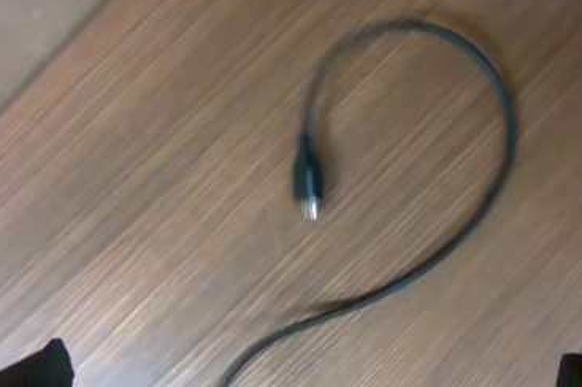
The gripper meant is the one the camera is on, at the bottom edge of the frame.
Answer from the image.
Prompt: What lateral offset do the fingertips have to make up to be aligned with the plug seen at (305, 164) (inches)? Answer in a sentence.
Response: Laterally, the plug seen at (305, 164) lies away from the gripper tips by 0.4 in left.

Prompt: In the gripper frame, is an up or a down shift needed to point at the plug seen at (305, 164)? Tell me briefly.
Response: The gripper should go down.

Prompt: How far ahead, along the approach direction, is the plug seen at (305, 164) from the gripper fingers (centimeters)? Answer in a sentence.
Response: The approach depth from the fingertips to the plug seen at (305, 164) is about 23.0 cm.

